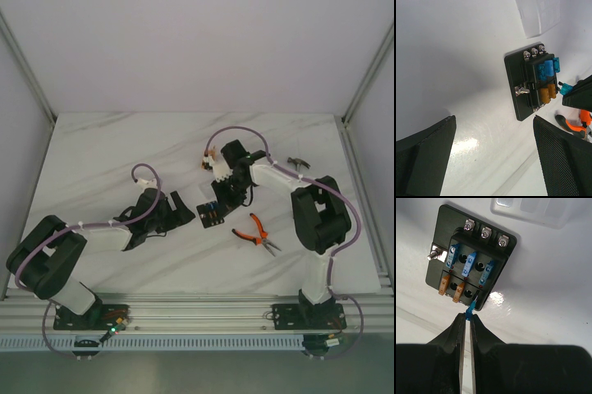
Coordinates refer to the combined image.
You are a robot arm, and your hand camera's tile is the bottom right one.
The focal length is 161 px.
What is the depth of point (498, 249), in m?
0.128
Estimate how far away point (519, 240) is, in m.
0.125
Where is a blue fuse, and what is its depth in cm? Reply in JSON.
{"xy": [469, 308], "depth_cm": 14.0}
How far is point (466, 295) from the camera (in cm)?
15.3
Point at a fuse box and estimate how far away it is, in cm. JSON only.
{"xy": [470, 259], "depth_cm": 12.4}
